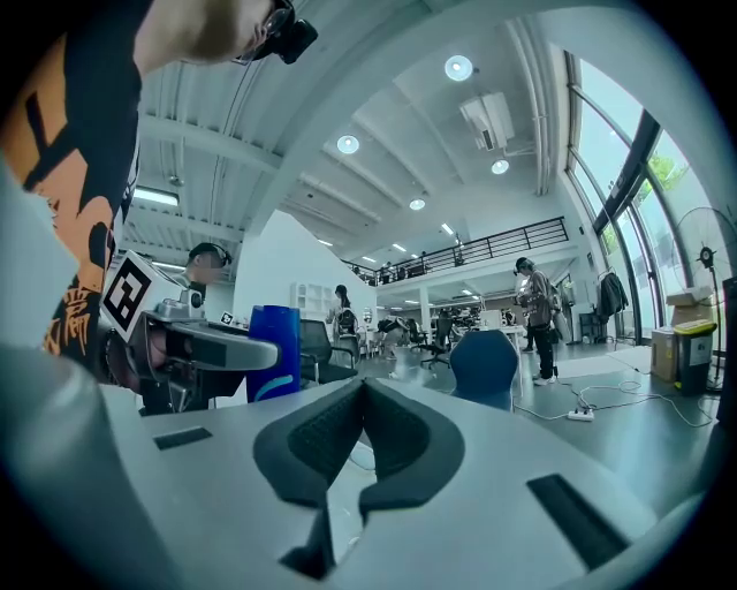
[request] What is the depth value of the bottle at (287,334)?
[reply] 6.2 inches
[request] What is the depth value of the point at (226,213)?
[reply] 87.9 inches
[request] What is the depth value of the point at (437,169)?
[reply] 201.9 inches
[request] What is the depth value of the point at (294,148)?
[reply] 48.4 inches
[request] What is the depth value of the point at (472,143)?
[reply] 145.5 inches
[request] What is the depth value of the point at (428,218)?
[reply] 269.6 inches
